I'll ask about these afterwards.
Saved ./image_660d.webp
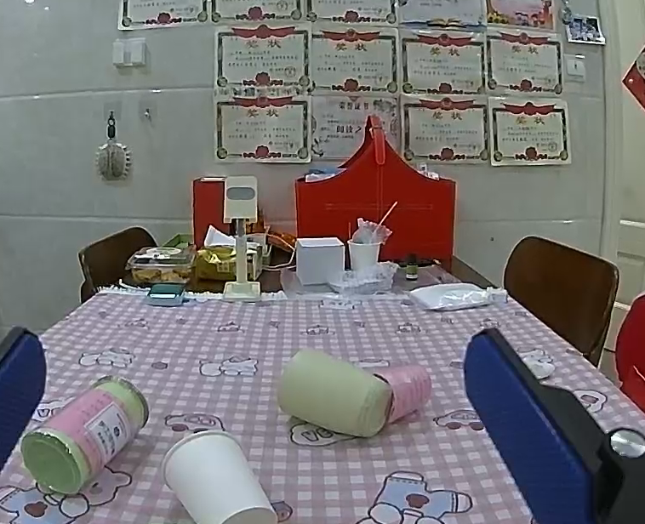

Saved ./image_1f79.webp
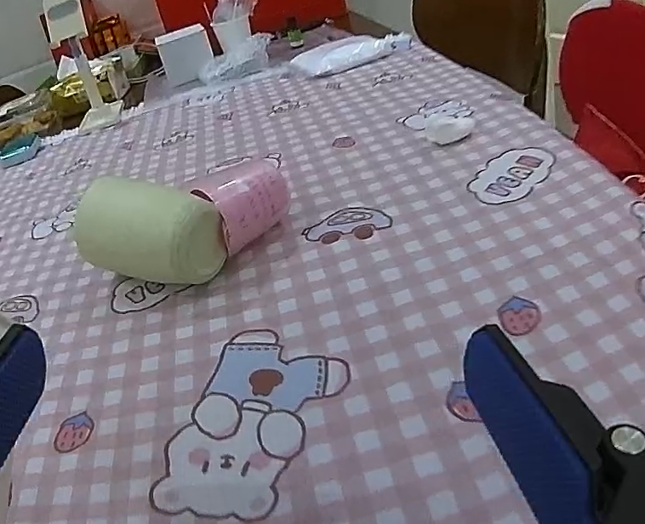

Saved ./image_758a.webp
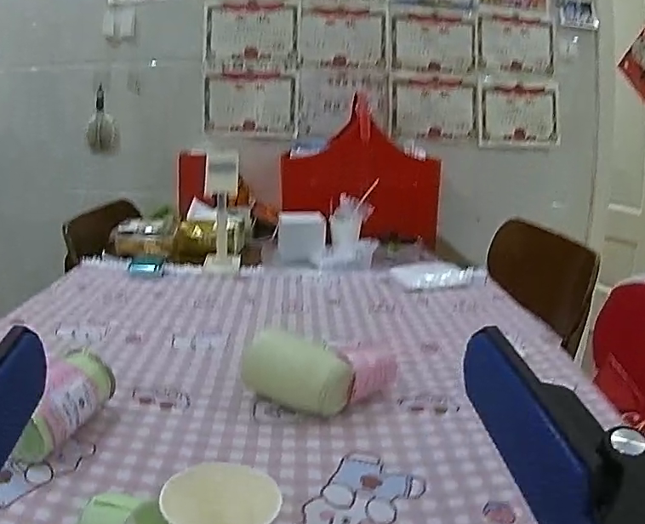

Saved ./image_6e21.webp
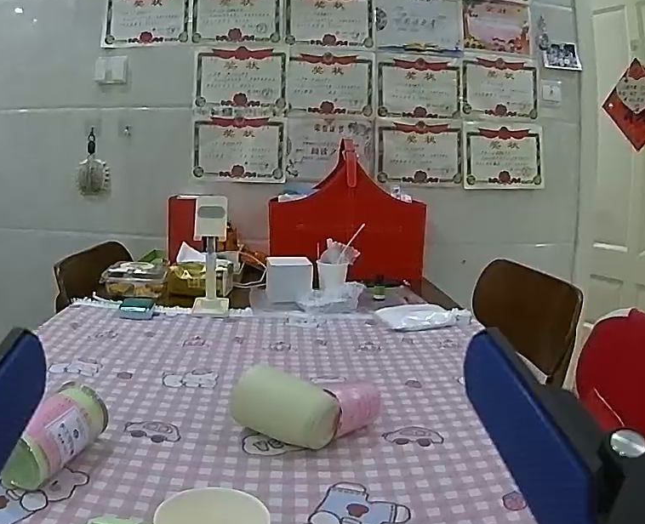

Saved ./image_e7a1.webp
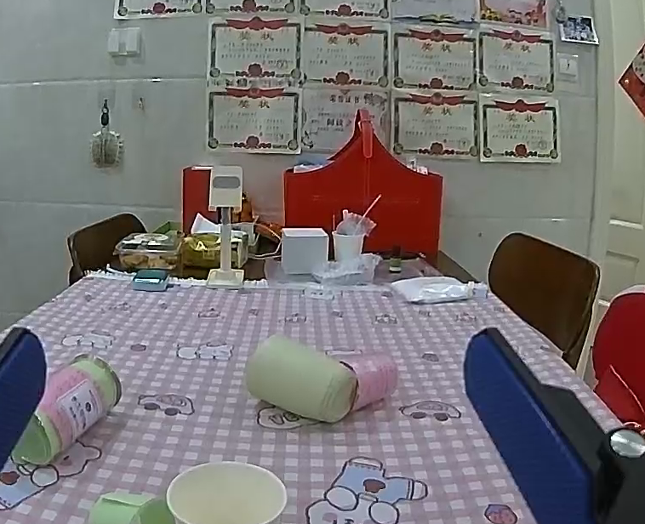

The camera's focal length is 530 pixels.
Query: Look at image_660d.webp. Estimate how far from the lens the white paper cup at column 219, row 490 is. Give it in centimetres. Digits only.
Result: 35.6
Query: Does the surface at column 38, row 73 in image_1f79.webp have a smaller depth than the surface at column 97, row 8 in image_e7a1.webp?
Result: Yep
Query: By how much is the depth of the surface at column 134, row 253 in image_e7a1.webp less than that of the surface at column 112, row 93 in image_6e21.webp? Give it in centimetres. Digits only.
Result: 32.2
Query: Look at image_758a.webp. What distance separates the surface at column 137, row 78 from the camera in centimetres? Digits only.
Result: 139.8
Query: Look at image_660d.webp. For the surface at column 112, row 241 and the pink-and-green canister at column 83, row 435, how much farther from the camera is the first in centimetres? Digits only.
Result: 79.1
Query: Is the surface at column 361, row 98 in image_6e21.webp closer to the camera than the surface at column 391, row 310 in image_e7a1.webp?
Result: Nope
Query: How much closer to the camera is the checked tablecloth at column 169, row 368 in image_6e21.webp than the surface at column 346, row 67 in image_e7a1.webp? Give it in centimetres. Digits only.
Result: 69.8
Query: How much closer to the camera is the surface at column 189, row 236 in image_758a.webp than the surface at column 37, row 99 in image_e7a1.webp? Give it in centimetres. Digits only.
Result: 31.1
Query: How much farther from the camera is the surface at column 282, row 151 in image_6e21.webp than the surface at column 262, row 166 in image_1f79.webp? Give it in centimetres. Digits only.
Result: 109.1
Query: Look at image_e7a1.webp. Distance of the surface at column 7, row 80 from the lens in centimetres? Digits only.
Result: 139.4
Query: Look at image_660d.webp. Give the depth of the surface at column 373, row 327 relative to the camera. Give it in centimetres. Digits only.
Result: 86.3
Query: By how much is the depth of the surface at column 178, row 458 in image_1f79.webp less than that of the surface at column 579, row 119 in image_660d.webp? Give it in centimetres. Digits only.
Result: 121.6
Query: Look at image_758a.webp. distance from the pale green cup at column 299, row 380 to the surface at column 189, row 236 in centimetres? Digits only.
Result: 66.2
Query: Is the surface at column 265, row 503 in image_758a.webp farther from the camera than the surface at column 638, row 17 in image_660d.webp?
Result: Nope
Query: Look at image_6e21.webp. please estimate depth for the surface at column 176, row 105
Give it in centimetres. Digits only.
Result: 144.9
